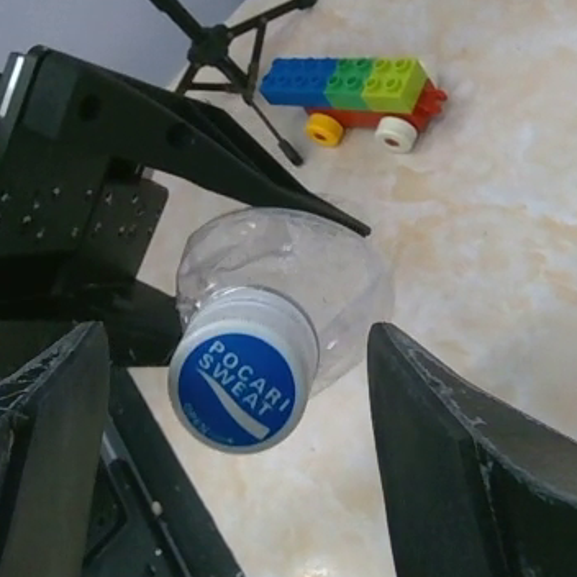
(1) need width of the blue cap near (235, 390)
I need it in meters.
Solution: 0.025
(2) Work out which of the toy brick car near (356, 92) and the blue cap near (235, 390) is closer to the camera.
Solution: blue cap
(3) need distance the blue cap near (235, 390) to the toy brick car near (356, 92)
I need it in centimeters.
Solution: 37.4
